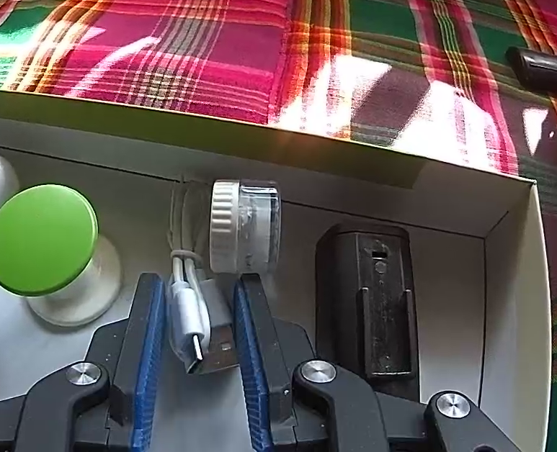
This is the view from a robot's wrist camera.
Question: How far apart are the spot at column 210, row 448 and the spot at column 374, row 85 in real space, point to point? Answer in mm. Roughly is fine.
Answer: 151 mm.

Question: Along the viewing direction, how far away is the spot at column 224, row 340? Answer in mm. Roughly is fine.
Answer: 117 mm.

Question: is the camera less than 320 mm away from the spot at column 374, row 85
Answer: Yes.

